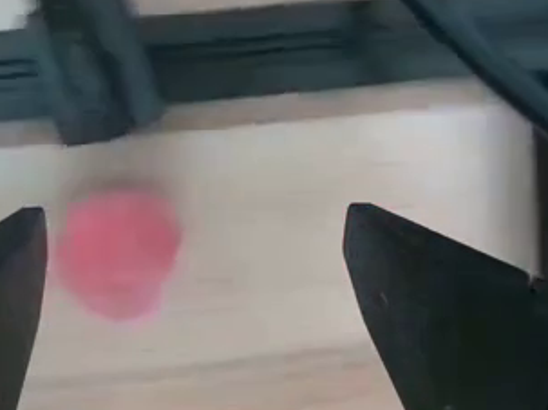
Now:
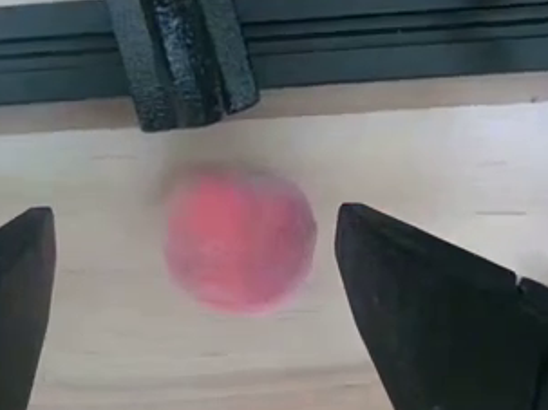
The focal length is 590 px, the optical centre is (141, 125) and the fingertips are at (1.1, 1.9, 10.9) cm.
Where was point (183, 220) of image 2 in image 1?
[83, 232]
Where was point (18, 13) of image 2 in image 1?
out of view
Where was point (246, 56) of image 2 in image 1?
[152, 76]
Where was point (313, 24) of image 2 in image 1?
[215, 46]
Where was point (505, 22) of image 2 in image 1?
[386, 39]
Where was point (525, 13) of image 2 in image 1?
[403, 31]
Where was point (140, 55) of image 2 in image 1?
[57, 77]
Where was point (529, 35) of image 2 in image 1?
[409, 49]
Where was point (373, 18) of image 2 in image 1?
[268, 40]
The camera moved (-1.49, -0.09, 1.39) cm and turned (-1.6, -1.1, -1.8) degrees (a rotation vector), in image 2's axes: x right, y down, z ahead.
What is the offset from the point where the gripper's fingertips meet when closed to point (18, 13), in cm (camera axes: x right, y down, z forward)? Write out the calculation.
Same point in image 1: out of view, so can't triangulate
Estimated depth ≈ 11.6 cm
Right of the camera = (x - centre x) · depth / focal length = (18 - 141) · 11.6 / 590 = -2.4 cm
Down from the camera = (y - centre y) · depth / focal length = (13 - 125) · 11.6 / 590 = -2.2 cm
From the fingertips = (right, down, depth) - fingertips = (-2.4, -2.2, 11.6) - (1.1, 1.9, 10.9) = (-3.5, -4.1, 0.7) cm
Would closing now pinch that exact spot? no
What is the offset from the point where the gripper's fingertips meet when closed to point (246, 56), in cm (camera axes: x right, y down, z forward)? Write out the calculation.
Same point in image 1: (152, 76)
Lens distortion: small
Corrected for the turn = (152, 76) rotated by (1.6, 1.1, 1.8) degrees = (165, 60)
Parallax in x = 165 - 246 = -81 px
Pixels from centre = 165 - 141 = 24 px
Depth = (focal length · move right - pixels from centre · move ahead) / parallax = (590 · (-1.49) - 24 · 1.39) / (-81) = (-879.1 - 33.36) / (-81) = -912.46 / (-81) = 11.3 cm
Right of the camera = (x - centre x) · depth / focal length = (246 - 141) · 11.3 / 590 = 2.0 cm
Down from the camera = (y - centre y) · depth / focal length = (56 - 125) · 11.3 / 590 = -1.3 cm
From the fingertips = (right, down, depth) - fingertips = (2.0, -1.3, 11.3) - (1.1, 1.9, 10.9) = (0.9, -3.2, 0.4) cm
Would closing now pinch that exact spot? no
